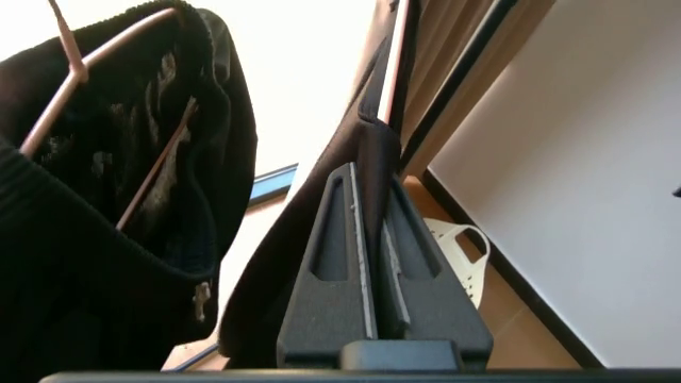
Compute the depth difference, pixel (544,335) minus pixel (664,111). Answer in a sentence. Pixel (544,335) is farther by 42 cm.
How far back from the lens is pixel (632,96)? Answer in a sentence. That's 107 cm.
Are the camera and pixel (558,88) less than 80 cm apart? No.
Range to pixel (593,255)? Tell me briefly. Maybe 128 cm.
What's the camera depth reading for pixel (633,217)? Answer in a sentence. That's 115 cm.
I want to know how far pixel (549,196) is from the camera. Answer in a sentence. It's about 135 cm away.
how far between pixel (558,88) and pixel (664,111)
Tell me briefly. Estimated: 31 cm.
